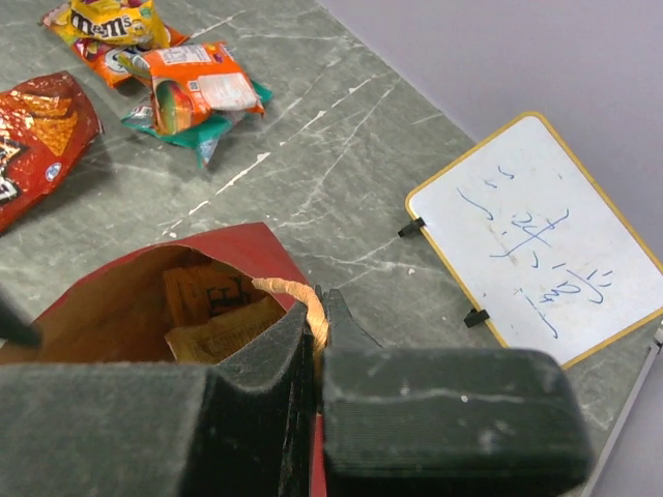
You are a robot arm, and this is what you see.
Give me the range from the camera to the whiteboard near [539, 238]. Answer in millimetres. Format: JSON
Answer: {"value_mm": 520}
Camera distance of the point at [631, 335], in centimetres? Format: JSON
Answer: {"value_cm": 61}
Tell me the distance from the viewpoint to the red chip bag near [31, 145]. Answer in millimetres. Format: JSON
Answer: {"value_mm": 490}
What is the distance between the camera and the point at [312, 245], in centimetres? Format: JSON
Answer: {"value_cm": 54}
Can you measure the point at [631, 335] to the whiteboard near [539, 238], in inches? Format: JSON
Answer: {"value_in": 10}
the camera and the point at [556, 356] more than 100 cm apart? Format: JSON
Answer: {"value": false}
